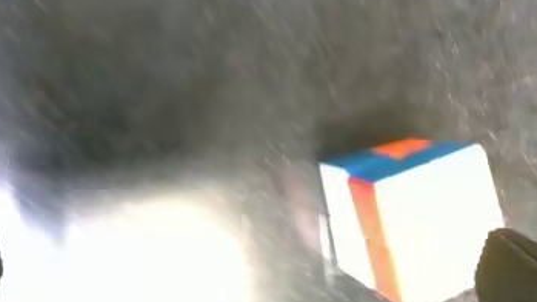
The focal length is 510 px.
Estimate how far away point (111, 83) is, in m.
0.211
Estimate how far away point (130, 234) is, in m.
0.209
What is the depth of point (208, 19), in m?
0.223
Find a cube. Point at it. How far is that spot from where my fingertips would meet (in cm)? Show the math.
Where the fingertips would meet: at (240, 232), depth ~ 9.9 cm
Cube: at (414, 210), depth ~ 18.9 cm
Ahead = object depth - fingertip depth = 18.9 - 9.9 = 9.0 cm
Right of the fingertips ~ 6.6 cm
Down from the fingertips ~ 2.0 cm
Distance = sqrt(ahead**2 + right**2 + down**2) = sqrt(9.0**2 + 6.6**2 + 2.0**2) = 11.3 cm
